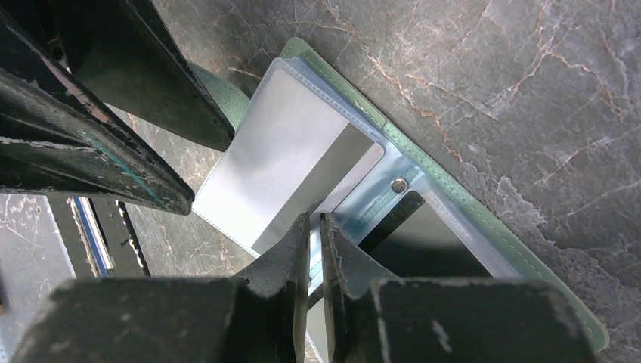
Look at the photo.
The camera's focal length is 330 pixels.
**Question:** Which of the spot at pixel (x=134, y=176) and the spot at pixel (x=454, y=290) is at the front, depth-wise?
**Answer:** The spot at pixel (x=454, y=290)

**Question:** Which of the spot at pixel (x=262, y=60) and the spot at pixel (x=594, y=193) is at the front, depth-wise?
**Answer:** The spot at pixel (x=594, y=193)

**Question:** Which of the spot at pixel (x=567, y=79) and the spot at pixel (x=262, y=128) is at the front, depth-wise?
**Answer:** The spot at pixel (x=567, y=79)

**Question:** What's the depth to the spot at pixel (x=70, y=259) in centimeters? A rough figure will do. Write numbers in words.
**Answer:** Thirty-one centimetres

